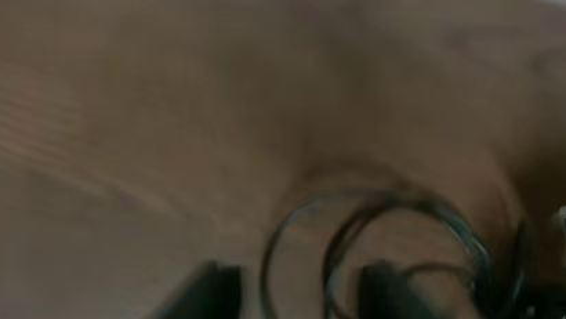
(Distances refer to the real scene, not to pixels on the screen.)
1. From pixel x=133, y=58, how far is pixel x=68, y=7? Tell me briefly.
Somewhere around 8.8 cm.
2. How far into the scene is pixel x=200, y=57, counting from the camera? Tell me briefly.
Depth: 43.7 cm.
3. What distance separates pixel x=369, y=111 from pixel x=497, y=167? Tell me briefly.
Estimated: 13.6 cm.
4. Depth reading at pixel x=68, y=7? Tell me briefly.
I'd estimate 44.0 cm.
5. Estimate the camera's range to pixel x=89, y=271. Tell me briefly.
It's roughly 37.0 cm from the lens.
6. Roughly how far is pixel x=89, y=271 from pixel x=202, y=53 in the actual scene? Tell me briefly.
Straight line: 21.9 cm.
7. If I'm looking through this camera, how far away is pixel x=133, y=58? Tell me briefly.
That's 43.0 cm.
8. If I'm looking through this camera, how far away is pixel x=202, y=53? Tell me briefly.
The depth is 43.8 cm.
